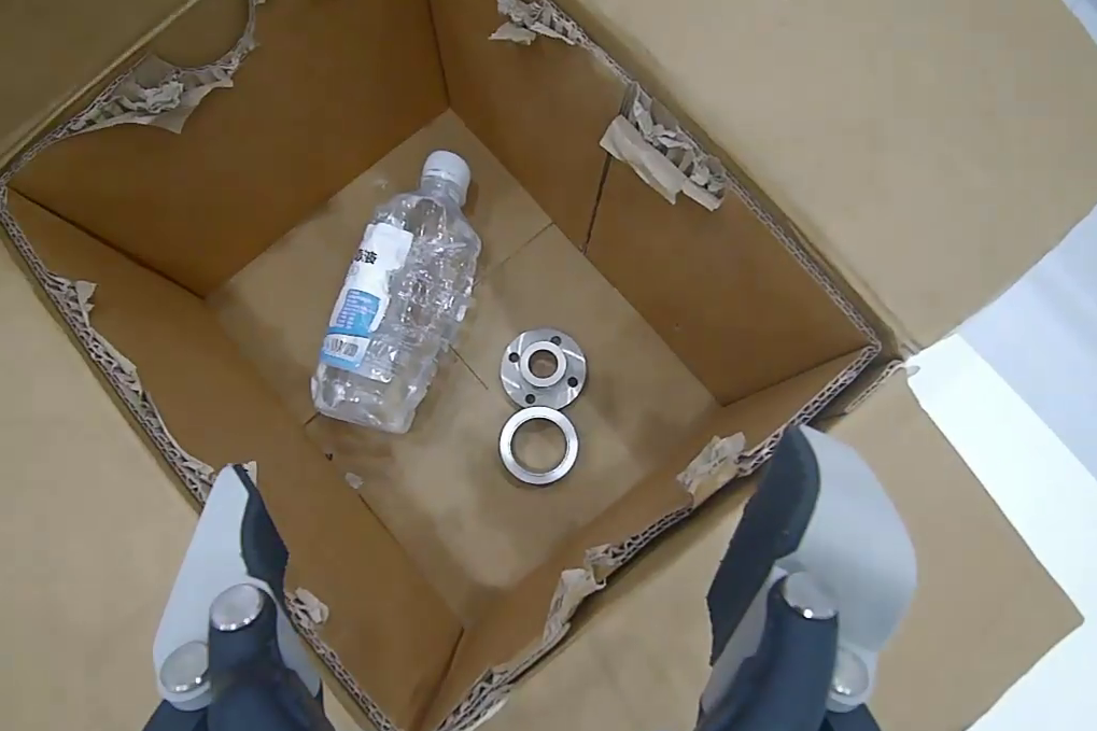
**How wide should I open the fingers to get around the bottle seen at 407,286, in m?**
0.074 m.

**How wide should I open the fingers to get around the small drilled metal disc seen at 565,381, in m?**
0.058 m.

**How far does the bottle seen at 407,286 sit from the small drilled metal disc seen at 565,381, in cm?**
11.8 cm.

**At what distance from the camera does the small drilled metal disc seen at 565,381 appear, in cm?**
34.8 cm.

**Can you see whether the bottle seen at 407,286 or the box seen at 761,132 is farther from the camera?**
The bottle.

